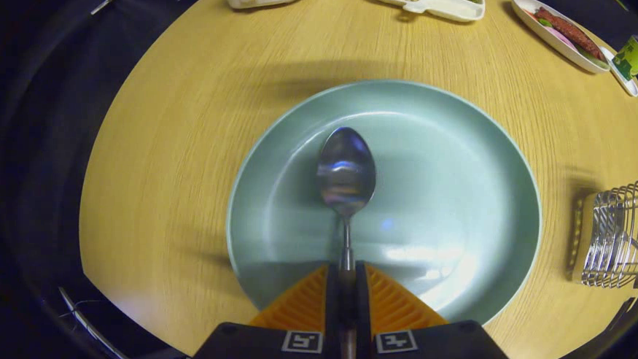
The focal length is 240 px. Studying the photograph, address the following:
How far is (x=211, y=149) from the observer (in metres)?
0.200

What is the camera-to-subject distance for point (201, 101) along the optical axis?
0.220 m

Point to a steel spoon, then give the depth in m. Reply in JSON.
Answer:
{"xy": [345, 175], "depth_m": 0.143}

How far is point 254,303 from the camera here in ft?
0.414

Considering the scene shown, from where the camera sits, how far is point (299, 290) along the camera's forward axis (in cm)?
11.1

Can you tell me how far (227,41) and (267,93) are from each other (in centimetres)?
14.1

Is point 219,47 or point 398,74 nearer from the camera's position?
point 398,74

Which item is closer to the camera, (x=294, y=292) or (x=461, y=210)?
(x=294, y=292)

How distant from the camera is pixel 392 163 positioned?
0.519 feet

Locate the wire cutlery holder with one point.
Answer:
(621, 233)

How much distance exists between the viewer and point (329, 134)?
0.166 m

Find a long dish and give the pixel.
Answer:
(563, 34)

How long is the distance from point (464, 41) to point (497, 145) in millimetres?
156

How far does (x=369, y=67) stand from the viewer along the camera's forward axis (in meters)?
0.191

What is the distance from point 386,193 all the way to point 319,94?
0.291 feet

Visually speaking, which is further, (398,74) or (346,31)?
(346,31)

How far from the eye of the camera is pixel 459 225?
0.139 meters

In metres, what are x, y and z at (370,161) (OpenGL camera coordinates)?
(0.032, 0.013, -0.148)

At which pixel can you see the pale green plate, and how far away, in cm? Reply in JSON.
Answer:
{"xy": [461, 196], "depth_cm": 14.3}

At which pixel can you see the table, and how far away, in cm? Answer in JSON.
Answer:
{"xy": [184, 145], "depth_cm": 20.9}

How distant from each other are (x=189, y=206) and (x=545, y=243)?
0.304 m

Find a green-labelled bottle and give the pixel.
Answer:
(632, 56)

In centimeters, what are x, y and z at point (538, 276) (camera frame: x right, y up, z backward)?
(16.9, -9.1, -11.2)
